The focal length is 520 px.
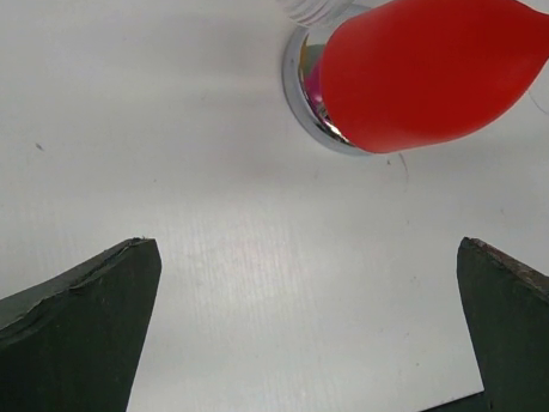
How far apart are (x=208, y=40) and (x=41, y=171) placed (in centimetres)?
17.9

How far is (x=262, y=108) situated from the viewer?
1.542 ft

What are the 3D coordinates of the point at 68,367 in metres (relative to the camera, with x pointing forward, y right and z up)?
(0.100, -0.038, -0.030)

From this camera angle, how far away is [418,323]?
48.7 cm

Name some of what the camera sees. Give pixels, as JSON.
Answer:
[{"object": "red glass", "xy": [431, 68]}]

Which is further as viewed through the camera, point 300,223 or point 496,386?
point 300,223

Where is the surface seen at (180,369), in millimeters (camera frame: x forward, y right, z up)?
(421, -74, -129)

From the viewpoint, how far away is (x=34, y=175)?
1.338 ft

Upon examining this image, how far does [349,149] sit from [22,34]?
0.291 meters

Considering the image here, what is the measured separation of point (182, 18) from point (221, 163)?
5.28 inches

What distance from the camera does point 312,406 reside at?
44.7 cm

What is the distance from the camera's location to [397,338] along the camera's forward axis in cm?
47.9

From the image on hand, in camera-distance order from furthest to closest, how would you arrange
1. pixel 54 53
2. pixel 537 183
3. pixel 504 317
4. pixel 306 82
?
pixel 537 183 > pixel 306 82 > pixel 54 53 > pixel 504 317

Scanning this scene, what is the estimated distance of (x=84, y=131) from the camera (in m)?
0.423

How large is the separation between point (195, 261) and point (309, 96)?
0.577ft

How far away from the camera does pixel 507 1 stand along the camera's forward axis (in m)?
0.218

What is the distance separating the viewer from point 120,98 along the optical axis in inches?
17.10

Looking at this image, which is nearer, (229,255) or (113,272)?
(113,272)
